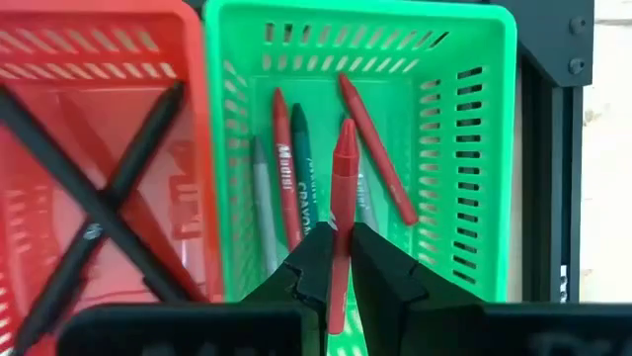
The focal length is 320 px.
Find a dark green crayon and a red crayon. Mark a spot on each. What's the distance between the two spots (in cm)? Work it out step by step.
Dark green crayon: at (303, 166), depth ≈ 15.9 cm
Red crayon: at (371, 139), depth ≈ 16.6 cm
Offset across the image ≈ 3.8 cm
Depth offset = 16.6 − 15.9 = 0.7 cm
Distance = √(offset across the image² + depth offset²) = √(3.8² + 0.7²) = 3.9 cm
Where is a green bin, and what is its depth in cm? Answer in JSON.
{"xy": [425, 53], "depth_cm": 14.3}
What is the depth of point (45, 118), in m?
0.142
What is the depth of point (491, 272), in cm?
13.4
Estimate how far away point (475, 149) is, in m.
0.138
